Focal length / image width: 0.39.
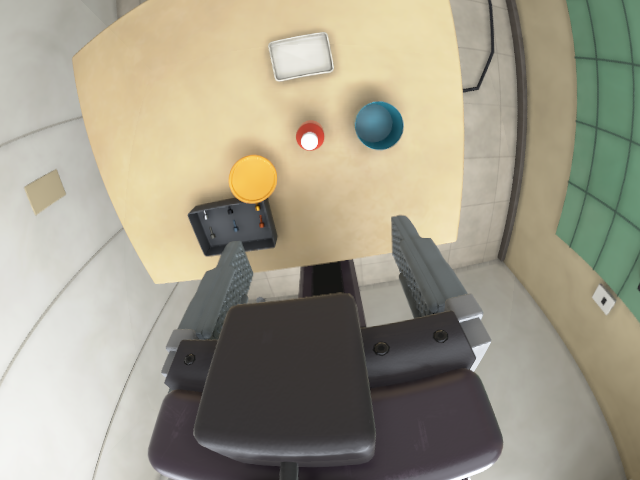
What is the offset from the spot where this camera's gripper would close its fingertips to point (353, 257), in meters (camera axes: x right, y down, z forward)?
(0.093, 0.043, 0.517)

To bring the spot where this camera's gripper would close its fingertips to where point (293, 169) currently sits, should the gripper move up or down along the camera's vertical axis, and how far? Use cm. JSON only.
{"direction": "up", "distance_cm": 16.3}

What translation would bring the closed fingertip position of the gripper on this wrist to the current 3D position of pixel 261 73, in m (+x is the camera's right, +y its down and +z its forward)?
(-0.120, -0.349, 0.270)

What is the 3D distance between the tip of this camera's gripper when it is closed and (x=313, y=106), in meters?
0.422

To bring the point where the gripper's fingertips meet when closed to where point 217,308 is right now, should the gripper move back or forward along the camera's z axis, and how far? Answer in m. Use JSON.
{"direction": "back", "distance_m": 0.053}

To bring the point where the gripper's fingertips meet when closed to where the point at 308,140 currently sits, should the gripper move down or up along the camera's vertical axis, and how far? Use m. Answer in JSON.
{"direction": "up", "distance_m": 0.168}

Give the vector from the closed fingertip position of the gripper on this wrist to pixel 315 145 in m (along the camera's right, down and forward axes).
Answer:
(-0.006, -0.160, 0.234)

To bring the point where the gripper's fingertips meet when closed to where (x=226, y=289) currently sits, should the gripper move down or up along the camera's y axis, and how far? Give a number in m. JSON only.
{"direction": "down", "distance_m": 0.020}

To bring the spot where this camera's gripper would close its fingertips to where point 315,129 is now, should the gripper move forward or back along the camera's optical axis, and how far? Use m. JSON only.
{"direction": "forward", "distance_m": 0.257}

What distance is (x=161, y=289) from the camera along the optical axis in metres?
1.320

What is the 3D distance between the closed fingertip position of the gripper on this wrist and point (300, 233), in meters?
0.477

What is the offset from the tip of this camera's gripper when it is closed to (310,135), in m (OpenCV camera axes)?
(-0.014, -0.175, 0.225)

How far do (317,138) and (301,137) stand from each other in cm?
3.3

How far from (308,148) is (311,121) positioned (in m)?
0.101

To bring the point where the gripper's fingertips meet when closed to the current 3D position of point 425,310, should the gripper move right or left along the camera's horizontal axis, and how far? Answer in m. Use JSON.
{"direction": "right", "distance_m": 0.048}

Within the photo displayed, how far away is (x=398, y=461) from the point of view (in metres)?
0.036

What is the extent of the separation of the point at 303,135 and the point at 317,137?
3.3cm

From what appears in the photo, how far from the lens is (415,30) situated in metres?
0.371

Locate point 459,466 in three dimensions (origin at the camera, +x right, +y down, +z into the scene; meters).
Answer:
(0.030, 0.048, 0.031)

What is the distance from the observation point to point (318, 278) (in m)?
1.020
